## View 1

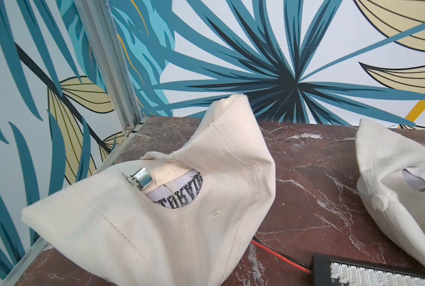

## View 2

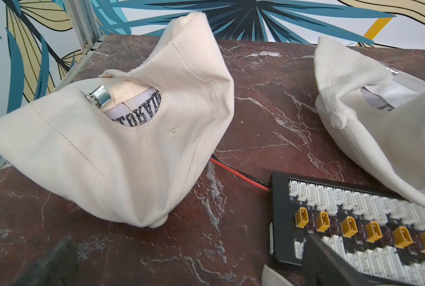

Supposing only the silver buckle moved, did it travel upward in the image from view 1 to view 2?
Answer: yes
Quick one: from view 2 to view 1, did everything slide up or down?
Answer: down
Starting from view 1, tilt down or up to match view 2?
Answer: down
